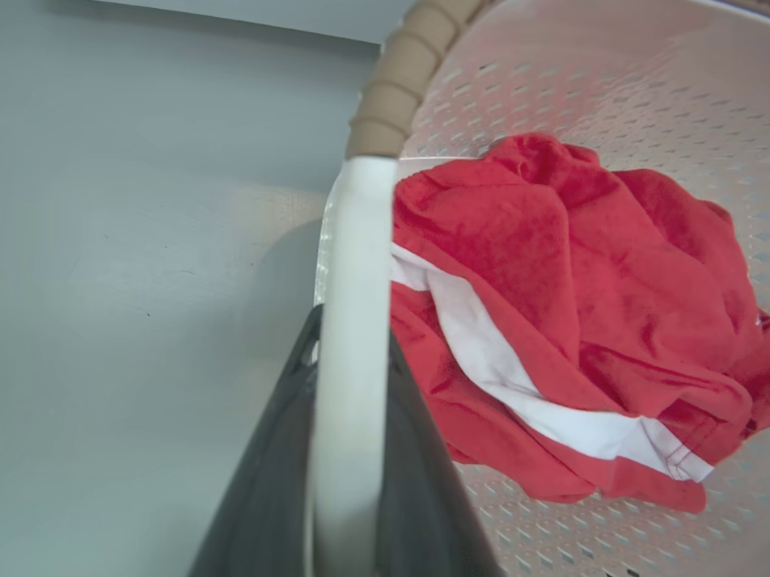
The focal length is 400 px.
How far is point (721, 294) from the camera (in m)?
0.158
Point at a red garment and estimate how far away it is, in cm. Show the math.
Position in the image: (590, 259)
Opposite edges: (573, 500), (599, 163)
Size in pixels = √((599 - 573)² + (500 - 163)²) = 338 px
Actual size ≈ 15.0 cm
Distance = focal length × actual size / size in pixels = 400 × 15.0 / 338 = 17.8 cm
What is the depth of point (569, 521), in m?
0.197
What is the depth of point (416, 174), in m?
0.183
